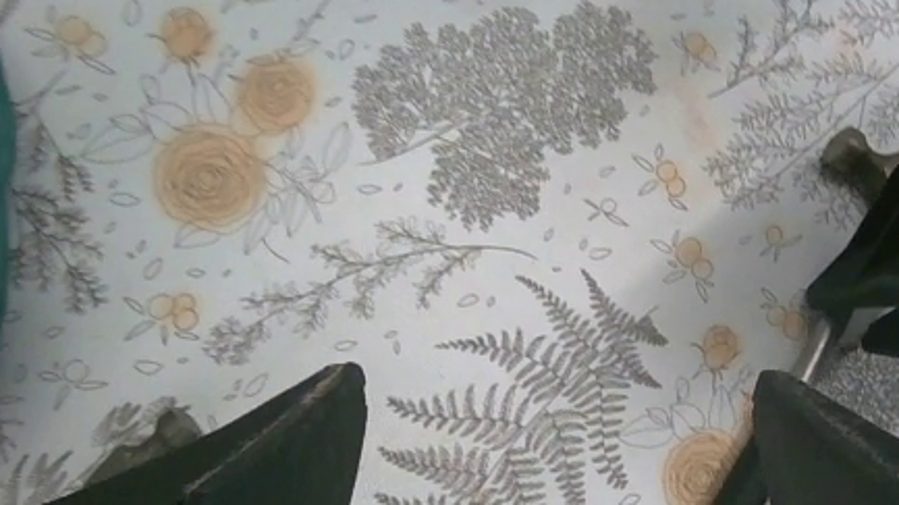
What is the fingertip distance to the cover at (557, 406)? Round it.
Answer: That's about 19 cm.
